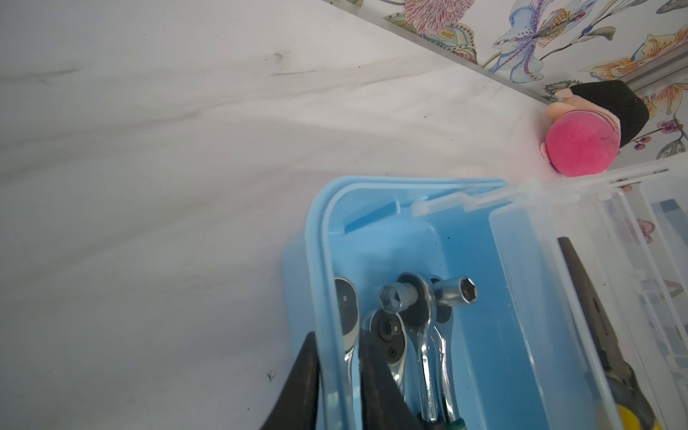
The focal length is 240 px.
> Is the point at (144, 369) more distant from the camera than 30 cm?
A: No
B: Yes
A
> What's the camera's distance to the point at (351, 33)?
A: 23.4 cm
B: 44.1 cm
A
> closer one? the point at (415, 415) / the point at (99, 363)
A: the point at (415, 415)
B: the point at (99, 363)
B
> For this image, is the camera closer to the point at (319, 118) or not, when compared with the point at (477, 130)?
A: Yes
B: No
A
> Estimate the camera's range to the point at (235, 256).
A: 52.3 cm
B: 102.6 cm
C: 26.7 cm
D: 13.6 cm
D
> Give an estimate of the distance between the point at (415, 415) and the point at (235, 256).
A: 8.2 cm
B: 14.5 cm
B
